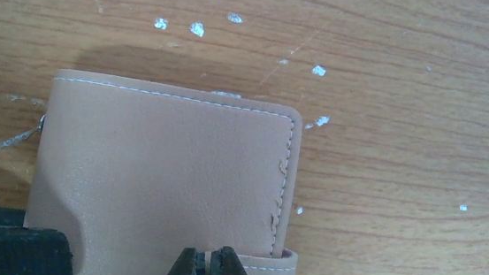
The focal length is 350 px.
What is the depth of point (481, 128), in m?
0.13
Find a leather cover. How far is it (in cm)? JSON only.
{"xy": [151, 170], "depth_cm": 9.7}
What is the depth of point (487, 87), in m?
0.13
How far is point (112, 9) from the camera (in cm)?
11.4
